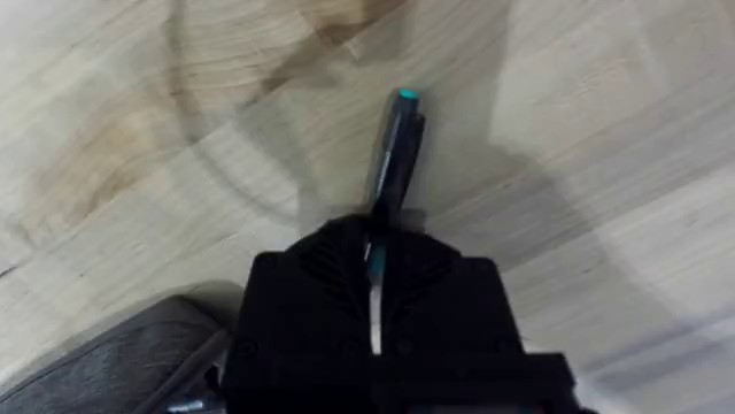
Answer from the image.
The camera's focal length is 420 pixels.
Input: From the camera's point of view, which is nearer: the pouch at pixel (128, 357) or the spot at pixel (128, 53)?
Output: the spot at pixel (128, 53)
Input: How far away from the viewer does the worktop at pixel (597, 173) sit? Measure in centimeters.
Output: 19.2 centimeters
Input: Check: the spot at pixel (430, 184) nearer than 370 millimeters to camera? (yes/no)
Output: yes
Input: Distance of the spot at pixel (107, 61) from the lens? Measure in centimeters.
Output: 17.8 centimeters
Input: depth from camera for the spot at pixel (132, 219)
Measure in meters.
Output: 0.208 meters
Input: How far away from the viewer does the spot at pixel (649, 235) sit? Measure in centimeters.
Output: 20.5 centimeters
